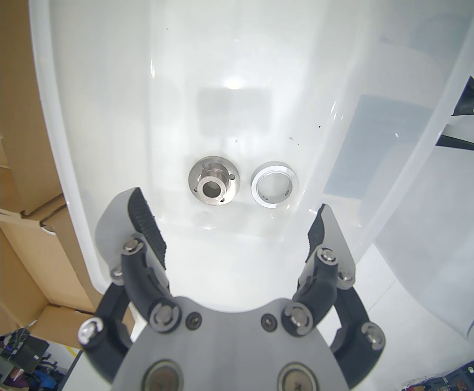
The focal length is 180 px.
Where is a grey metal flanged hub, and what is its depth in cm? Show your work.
Location: (213, 183)
Endpoints: (188, 180), (239, 180)
Size in pixels = 239 - 188 = 51 px
Real size ~ 5.5 cm
Distance from the camera = focal length * real size / size in pixels = 180 * 5.5 / 51 = 19.4 cm
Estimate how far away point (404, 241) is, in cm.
19.2
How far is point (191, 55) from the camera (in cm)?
14.6
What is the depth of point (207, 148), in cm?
18.4
